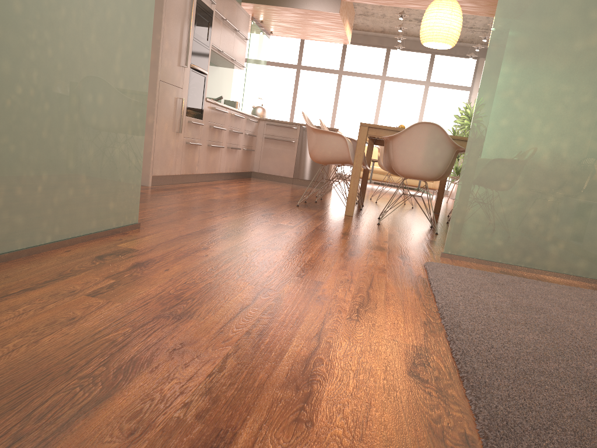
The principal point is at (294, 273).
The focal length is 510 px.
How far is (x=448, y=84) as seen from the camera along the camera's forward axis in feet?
38.8

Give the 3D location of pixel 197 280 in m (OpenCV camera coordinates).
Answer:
(-0.34, 0.02, 1.81)

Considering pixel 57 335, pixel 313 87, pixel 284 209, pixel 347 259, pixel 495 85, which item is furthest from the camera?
pixel 313 87

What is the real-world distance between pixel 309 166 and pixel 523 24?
5.02m

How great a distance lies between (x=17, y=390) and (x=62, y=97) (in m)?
1.28

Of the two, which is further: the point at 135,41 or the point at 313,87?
the point at 313,87

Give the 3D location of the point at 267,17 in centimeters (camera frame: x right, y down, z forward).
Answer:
(-47, -439, 882)

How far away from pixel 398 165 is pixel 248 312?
3045 millimetres

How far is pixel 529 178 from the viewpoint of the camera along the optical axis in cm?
296

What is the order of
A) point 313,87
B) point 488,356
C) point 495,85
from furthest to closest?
point 313,87 > point 495,85 > point 488,356

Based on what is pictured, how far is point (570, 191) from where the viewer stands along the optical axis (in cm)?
293

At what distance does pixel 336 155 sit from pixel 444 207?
3.70 m

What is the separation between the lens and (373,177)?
10.8 metres

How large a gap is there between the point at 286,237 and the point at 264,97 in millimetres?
10512

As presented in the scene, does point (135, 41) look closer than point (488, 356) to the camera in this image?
No

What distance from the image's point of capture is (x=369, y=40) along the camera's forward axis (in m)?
11.9

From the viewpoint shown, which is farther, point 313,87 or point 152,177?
point 313,87

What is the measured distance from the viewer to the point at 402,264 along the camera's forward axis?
106 inches

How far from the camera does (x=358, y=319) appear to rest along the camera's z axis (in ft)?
5.40

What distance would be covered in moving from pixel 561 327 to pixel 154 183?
374 centimetres

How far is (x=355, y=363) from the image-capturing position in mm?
1288

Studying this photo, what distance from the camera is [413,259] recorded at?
291cm

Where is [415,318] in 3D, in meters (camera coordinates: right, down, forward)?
(0.41, 0.15, 1.76)
